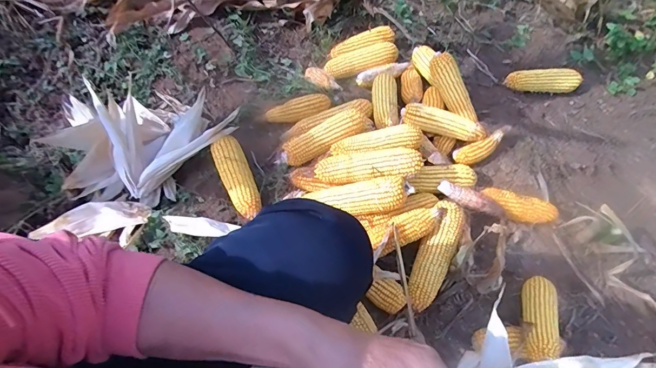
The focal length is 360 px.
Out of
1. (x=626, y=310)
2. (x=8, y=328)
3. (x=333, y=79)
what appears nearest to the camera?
(x=8, y=328)

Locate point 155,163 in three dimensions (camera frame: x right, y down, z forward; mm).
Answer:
(-368, -44, 794)

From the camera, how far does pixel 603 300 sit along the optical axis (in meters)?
0.747

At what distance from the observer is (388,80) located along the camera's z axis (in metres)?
0.942

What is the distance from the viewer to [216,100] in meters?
0.959

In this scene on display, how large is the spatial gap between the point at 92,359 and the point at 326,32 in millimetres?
959

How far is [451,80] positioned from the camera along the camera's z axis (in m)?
0.865

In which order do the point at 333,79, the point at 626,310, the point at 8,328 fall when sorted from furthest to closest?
the point at 333,79
the point at 626,310
the point at 8,328

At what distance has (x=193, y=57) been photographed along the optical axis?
101.1 centimetres

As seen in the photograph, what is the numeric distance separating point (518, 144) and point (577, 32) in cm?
54.4

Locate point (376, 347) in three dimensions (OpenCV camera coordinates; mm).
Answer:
(33, 112, 246)

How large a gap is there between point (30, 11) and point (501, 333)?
1333 mm

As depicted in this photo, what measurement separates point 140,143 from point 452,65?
0.773 m

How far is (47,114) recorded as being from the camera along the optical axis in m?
1.069

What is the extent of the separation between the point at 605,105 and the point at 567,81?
0.501ft

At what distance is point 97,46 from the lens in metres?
1.031

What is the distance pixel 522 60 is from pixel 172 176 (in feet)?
3.278

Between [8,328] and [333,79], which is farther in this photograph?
[333,79]

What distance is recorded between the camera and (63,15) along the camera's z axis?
1.027m

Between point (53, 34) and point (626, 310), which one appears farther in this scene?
point (53, 34)

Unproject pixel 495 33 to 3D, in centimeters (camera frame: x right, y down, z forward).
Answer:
(49.0, -44.1, 106.1)

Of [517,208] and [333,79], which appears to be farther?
[333,79]

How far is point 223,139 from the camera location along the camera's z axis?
0.792 meters
